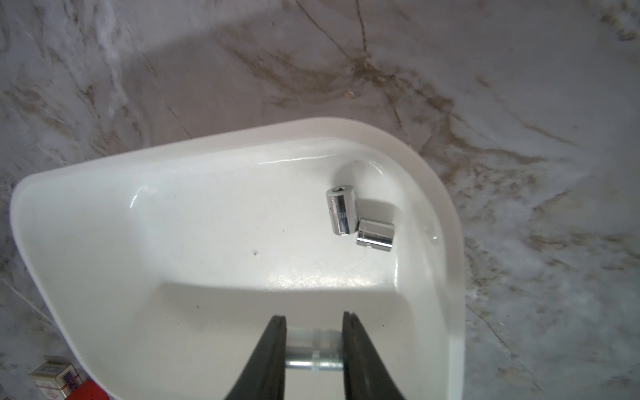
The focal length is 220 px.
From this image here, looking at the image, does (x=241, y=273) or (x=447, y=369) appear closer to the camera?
(x=447, y=369)

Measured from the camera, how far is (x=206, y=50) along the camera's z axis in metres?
0.145

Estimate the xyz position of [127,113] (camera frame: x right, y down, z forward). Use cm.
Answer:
(-14.5, -6.1, 17.3)

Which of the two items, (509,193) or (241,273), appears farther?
(241,273)

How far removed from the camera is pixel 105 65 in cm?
16.5

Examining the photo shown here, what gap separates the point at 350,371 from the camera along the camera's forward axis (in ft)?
0.226

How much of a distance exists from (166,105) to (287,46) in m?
0.099

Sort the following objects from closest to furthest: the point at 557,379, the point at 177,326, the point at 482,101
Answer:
the point at 482,101 → the point at 557,379 → the point at 177,326

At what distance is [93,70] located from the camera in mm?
169

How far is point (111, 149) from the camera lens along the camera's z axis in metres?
0.186

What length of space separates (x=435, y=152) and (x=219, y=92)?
141 mm

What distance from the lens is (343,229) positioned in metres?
0.137

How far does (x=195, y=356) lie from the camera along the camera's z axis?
187mm

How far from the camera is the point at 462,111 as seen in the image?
0.397 feet

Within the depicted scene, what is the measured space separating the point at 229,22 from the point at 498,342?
262mm

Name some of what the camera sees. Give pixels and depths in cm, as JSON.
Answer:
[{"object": "socket", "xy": [313, 349], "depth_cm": 7.8}, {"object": "storage box", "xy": [208, 225], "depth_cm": 18.0}]

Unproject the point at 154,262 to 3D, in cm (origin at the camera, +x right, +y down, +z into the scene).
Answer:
(-14.9, 5.5, 20.7)

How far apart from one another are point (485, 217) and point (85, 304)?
27.9cm
